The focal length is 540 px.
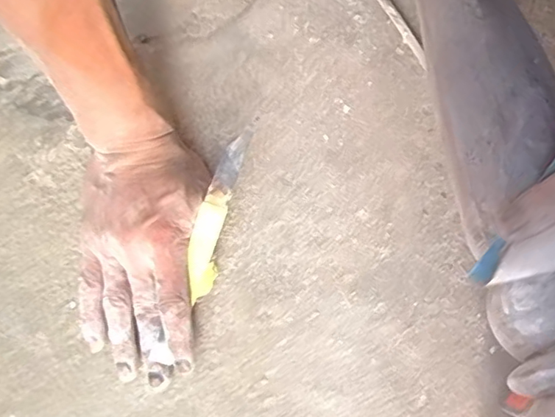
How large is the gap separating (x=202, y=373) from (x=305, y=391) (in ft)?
0.241

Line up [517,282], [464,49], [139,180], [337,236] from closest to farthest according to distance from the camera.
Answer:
1. [517,282]
2. [464,49]
3. [139,180]
4. [337,236]

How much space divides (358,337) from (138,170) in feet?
0.640

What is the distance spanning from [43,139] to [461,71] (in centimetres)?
31.0

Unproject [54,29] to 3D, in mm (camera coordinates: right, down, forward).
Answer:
(-120, -96, 292)

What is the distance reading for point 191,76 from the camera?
0.438 meters

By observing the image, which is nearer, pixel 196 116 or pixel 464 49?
pixel 464 49

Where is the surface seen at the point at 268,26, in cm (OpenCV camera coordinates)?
(-0.8, -15.0, 44.8)

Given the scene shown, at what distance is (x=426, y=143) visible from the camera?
425mm

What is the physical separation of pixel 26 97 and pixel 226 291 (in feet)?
0.731

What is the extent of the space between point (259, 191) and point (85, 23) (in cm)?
17.4

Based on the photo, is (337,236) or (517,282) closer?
(517,282)

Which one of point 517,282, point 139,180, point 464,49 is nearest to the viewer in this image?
point 517,282

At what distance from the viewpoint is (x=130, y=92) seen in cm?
34.1

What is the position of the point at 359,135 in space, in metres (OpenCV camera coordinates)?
(0.065, -0.058, 0.429)

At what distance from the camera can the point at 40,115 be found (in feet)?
1.398

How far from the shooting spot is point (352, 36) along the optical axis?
447 millimetres

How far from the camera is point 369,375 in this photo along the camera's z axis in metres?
0.388

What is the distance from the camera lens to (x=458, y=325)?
0.396 metres

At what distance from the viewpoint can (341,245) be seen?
40.8 cm

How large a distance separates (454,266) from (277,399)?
0.162 metres

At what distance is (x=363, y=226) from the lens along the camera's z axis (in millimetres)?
412

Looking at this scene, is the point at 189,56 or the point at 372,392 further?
the point at 189,56
